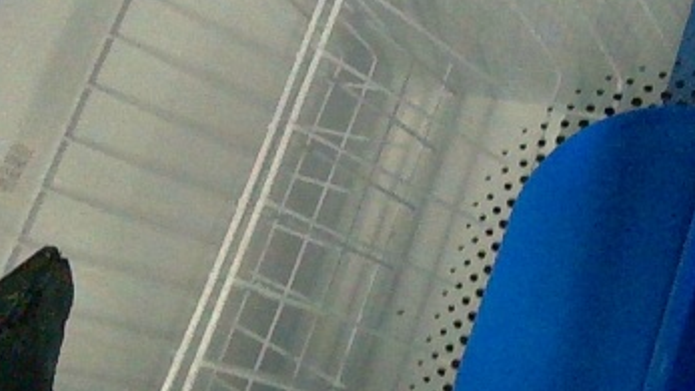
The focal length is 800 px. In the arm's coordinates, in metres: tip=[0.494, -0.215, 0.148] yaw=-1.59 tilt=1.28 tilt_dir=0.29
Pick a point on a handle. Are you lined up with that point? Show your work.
Handle: at (577, 345)
Where the gripper would land if lowered straight down: (510, 343)
Offset right in the image ≈ 0.011 m
Offset up in the image ≈ -0.004 m
Image right, in the arm's axes = (cos(yaw), sin(yaw)) = (cos(-1.59), sin(-1.59)) = (-0.019, -1.000)
Image up, in the arm's axes = (-sin(yaw), cos(yaw)) = (1.000, -0.019)
Move = offset right × image right + offset up × image up = 0.011 × (-0.019, -1.000) + (-0.004) × (1.000, -0.019) = (-0.004, -0.011) m
Target = tip + move = (0.494, -0.215) + (-0.004, -0.011) = (0.490, -0.226) m
Distance to move = √((-0.004)² + (-0.011)²) = 0.012 m
Lined up (within 0.02 m)? 0.012 < 0.02, so yes
